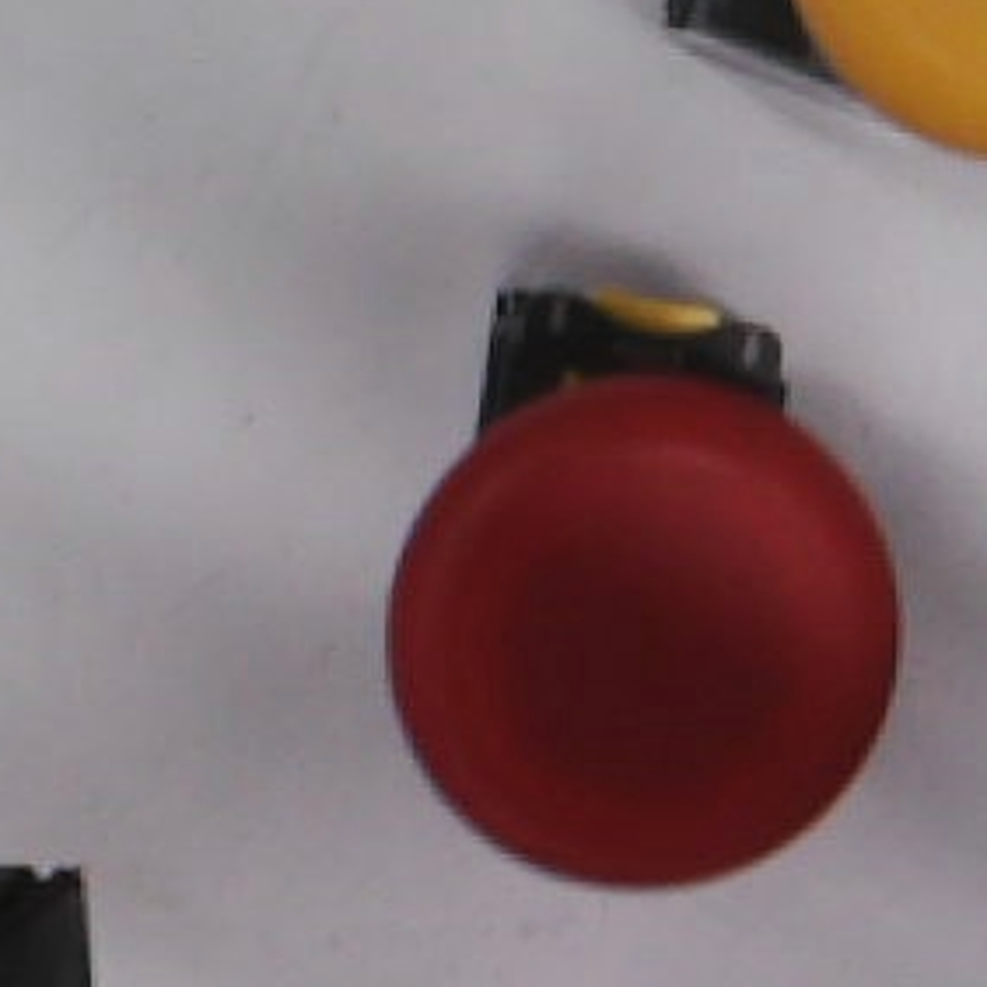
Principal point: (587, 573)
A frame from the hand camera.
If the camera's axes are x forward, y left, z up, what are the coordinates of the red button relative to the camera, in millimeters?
(128, -4, -4)
